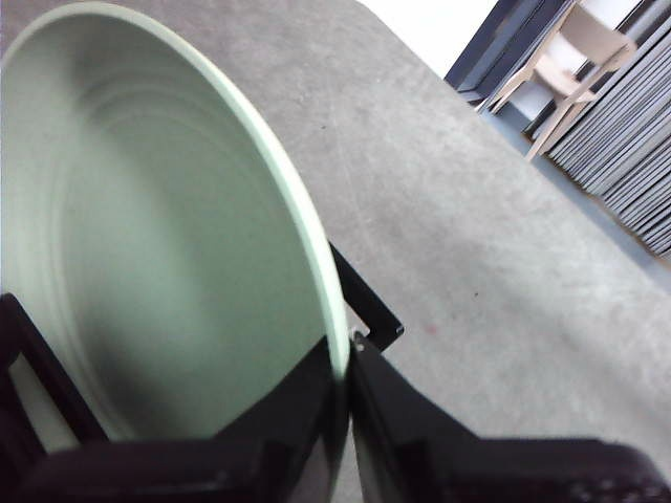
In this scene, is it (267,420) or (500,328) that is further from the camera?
(500,328)

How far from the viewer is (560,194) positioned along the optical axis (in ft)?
2.538

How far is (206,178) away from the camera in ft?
0.494

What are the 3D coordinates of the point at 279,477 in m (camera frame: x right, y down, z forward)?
(-0.009, 0.031, 0.065)

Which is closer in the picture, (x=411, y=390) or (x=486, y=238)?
(x=411, y=390)

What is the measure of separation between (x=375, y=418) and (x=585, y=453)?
3.9 cm

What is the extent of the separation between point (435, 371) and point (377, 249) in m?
0.127

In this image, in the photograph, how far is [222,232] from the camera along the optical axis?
153 millimetres

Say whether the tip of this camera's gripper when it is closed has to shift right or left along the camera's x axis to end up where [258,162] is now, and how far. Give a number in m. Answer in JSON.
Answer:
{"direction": "left", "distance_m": 0.024}

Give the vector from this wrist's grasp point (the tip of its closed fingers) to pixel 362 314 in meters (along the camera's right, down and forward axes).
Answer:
(0.012, 0.012, 0.163)

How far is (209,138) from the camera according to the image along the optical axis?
5.70 inches

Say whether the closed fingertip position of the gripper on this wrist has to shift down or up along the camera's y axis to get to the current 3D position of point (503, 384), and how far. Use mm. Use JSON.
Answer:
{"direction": "down", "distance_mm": 89}

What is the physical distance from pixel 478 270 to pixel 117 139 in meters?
0.419

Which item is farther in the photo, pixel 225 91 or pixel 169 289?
pixel 169 289

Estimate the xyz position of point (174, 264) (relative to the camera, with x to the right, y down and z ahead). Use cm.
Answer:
(-6.0, 0.4, 16.9)

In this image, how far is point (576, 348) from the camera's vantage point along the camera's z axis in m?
0.513

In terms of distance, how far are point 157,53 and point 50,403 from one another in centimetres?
14.6

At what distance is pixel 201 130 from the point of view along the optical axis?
14.5 centimetres

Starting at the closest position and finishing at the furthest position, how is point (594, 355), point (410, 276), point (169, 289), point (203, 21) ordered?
point (169, 289) → point (410, 276) → point (594, 355) → point (203, 21)

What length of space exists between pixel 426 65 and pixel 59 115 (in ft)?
2.592

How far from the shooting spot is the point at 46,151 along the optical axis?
0.597 ft

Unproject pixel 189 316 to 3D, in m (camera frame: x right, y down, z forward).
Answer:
(-0.055, 0.023, 0.171)

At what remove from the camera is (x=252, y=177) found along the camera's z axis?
0.139 meters

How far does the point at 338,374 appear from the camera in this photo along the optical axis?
11.1 centimetres

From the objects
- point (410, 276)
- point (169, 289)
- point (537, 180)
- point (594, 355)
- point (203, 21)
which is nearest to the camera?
point (169, 289)

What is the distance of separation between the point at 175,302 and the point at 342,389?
0.086 metres

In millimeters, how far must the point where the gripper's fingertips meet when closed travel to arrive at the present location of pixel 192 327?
66
